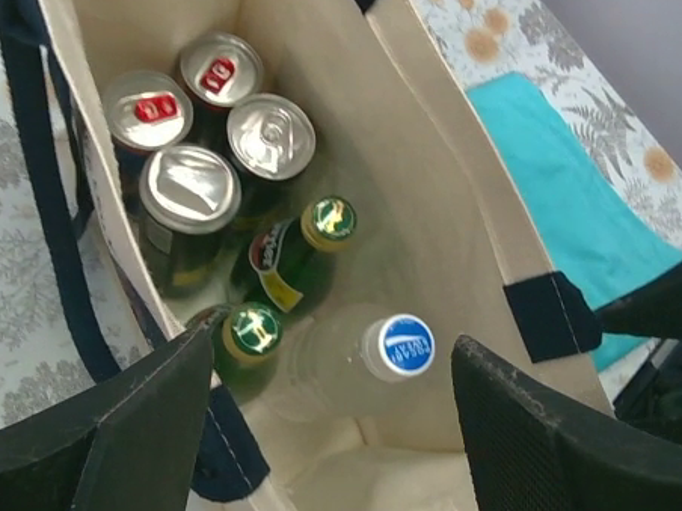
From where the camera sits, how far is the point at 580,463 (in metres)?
0.071

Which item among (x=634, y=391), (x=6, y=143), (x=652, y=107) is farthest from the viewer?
(x=652, y=107)

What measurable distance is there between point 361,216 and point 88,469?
30.7cm

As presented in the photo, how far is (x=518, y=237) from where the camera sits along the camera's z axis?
265mm

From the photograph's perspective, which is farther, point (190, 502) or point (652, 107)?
point (652, 107)

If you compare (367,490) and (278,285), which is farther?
(278,285)

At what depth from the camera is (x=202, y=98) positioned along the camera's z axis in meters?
0.362

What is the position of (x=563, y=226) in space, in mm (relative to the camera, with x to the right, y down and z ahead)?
(207, -26, 554)

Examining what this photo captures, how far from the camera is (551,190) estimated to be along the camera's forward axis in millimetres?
557

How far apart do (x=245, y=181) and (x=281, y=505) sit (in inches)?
7.92

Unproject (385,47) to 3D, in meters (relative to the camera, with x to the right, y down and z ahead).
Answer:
(0.022, -0.101, 0.290)

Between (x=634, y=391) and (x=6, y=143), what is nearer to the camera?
(x=6, y=143)

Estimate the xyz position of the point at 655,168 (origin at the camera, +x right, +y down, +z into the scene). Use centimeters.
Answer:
(34.6, -9.6, 65.4)

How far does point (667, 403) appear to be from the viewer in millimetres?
534

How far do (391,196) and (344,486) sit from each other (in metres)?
0.163

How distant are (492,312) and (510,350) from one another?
0.78 inches

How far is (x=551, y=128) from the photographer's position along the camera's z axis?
0.570m

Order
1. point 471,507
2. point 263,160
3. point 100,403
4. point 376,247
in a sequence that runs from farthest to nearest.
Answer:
point 376,247 > point 263,160 > point 471,507 > point 100,403

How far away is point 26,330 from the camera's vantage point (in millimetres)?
415

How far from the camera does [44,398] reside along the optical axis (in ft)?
1.330

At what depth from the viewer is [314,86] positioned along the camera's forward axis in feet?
1.170

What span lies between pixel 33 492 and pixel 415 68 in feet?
0.830

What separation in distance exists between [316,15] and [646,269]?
0.421 metres
